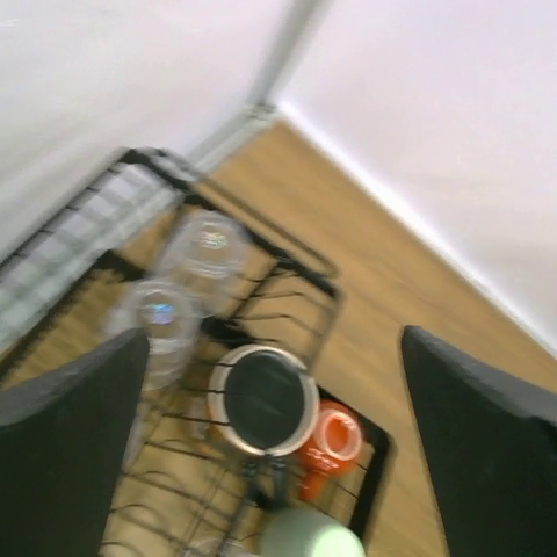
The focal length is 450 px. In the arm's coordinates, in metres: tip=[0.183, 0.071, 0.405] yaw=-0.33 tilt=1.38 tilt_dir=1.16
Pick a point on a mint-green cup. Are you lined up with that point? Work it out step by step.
Mint-green cup: at (298, 533)
Where the gripper would land if it went straight down: (134, 461)
Gap right in the image ≈ 0.136 m
Gap up in the image ≈ -0.066 m
Image right, in the arm's axes = (cos(yaw), sin(yaw)) = (cos(-0.33), sin(-0.33)) = (0.946, -0.324)
Image up, in the arm's axes = (-sin(yaw), cos(yaw)) = (0.324, 0.946)
Move = gap right · image right + gap up · image up = 0.136 · (0.946, -0.324) + (-0.066) · (0.324, 0.946) = (0.107, -0.107) m
Goal = tip + move = (0.183, 0.071) + (0.107, -0.107) = (0.290, -0.036) m
Distance to move = √(0.107² + (-0.107)²) = 0.151 m
Lined up (within 0.02 m)? 0.151 ≥ 0.02, so no
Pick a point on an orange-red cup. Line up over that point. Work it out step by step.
Orange-red cup: at (332, 449)
Where the gripper would land if it went straight down: (134, 461)
Gap right in the image ≈ 0.194 m
Gap up in the image ≈ 0.011 m
Image right, in the arm's axes = (cos(yaw), sin(yaw)) = (cos(-0.33), sin(-0.33)) = (0.946, -0.324)
Image up, in the arm's axes = (-sin(yaw), cos(yaw)) = (0.324, 0.946)
Move = gap right · image right + gap up · image up = 0.194 · (0.946, -0.324) + 0.011 · (0.324, 0.946) = (0.187, -0.052) m
Goal = tip + move = (0.183, 0.071) + (0.187, -0.052) = (0.370, 0.019) m
Distance to move = √(0.187² + (-0.052)²) = 0.194 m
Lined up before the move (within 0.02 m)? 0.194 ≥ 0.02, so no
